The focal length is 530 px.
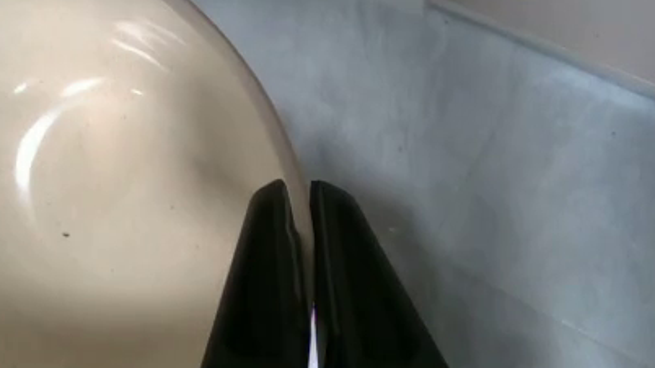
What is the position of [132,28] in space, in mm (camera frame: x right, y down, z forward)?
(-52, -41, 138)

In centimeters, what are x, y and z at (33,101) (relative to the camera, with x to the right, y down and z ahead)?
(-9.3, -2.6, 16.1)

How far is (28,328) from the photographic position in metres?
0.16

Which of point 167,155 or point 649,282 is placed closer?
point 167,155

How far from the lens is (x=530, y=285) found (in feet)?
2.10

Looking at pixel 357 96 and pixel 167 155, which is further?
pixel 357 96

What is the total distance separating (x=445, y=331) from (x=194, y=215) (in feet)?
1.84

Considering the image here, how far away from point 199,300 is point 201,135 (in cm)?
5.0

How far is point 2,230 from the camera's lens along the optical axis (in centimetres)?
16.8

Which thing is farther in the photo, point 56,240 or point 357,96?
point 357,96

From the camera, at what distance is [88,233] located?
0.17 m

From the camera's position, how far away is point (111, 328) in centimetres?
16.4

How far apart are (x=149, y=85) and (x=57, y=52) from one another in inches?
1.17

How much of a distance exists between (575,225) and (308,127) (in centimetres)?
32.9

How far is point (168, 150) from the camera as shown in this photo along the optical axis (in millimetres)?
155

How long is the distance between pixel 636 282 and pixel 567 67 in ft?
0.82

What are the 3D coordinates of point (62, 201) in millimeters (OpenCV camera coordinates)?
(-87, 5, 167)

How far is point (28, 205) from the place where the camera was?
0.17 meters

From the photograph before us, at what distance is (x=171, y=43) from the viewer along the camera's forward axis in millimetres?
136

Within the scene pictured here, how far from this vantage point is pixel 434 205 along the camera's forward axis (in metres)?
0.66

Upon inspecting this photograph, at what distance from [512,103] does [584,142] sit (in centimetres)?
8.8
